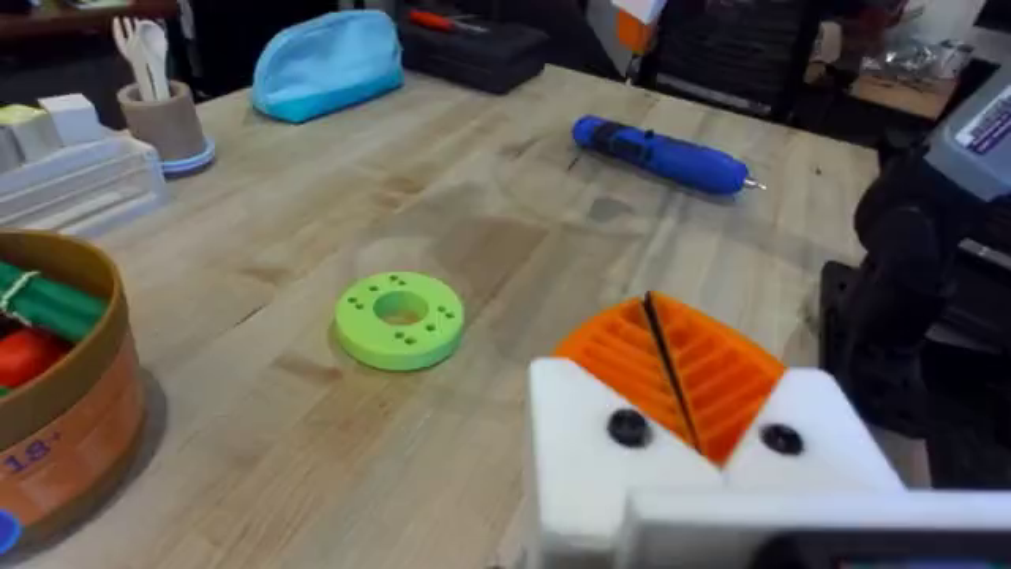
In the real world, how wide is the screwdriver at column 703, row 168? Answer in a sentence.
Measured across, the screwdriver at column 703, row 168 comes to 4 cm.
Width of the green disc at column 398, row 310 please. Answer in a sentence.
Edge to edge, the green disc at column 398, row 310 spans 8 cm.
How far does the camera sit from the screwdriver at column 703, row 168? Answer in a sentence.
From where the picture was taken, the screwdriver at column 703, row 168 is about 63 cm away.
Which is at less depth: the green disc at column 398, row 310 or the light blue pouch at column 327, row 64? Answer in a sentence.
In the comparison between the green disc at column 398, row 310 and the light blue pouch at column 327, row 64, the closer to the camera is the green disc.
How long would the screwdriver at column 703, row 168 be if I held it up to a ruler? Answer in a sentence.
The estimated length of the screwdriver at column 703, row 168 is 24 cm.
